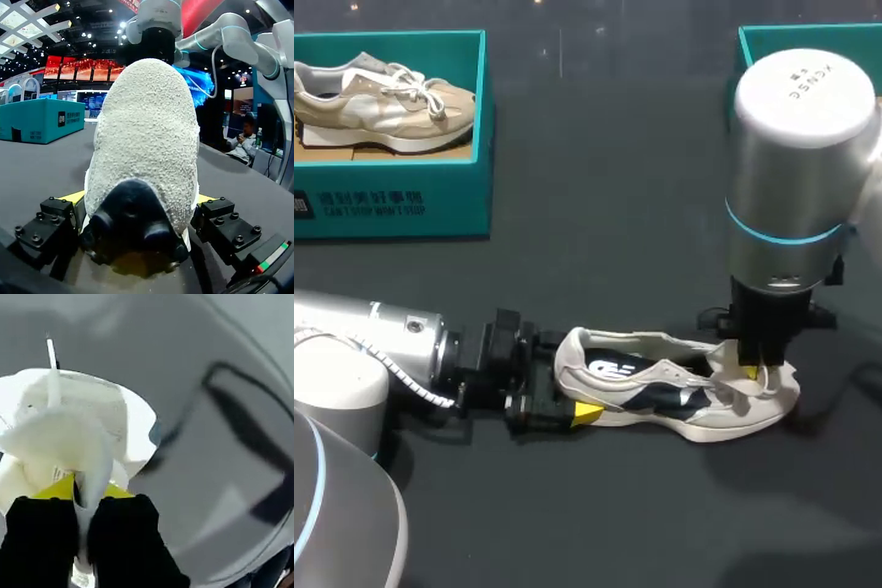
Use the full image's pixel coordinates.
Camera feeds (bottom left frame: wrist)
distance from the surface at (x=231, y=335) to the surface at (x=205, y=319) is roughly 40 millimetres
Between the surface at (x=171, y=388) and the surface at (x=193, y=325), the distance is 73 millimetres.
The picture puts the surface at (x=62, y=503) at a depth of 87 millimetres.
